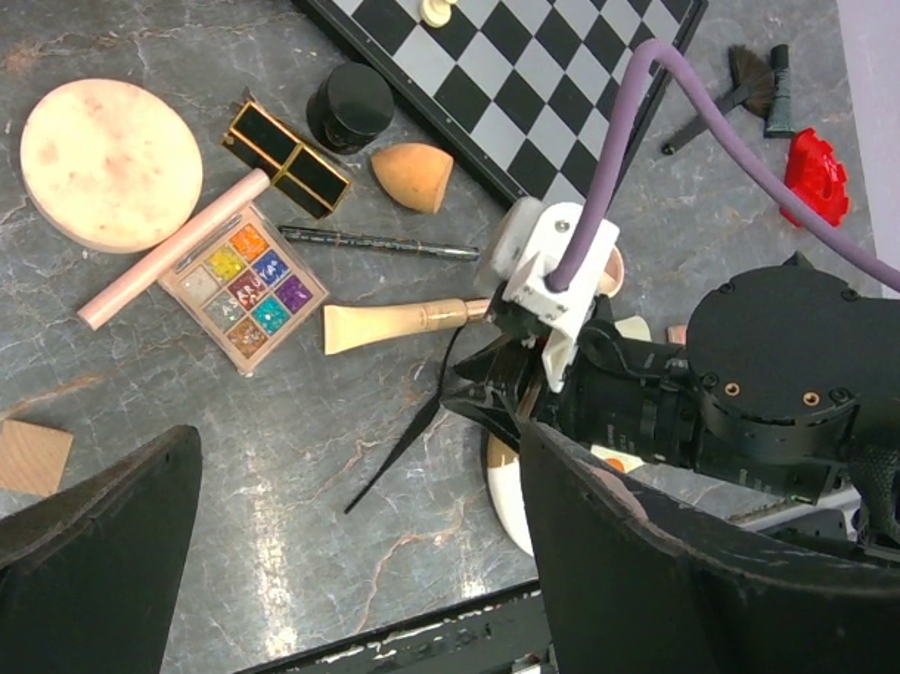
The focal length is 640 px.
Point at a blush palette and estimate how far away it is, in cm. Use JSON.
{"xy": [244, 286], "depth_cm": 35.9}
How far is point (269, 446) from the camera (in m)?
0.363
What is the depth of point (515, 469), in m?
0.412
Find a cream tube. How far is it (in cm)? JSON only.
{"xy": [357, 325], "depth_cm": 38.2}
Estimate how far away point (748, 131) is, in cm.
61.1
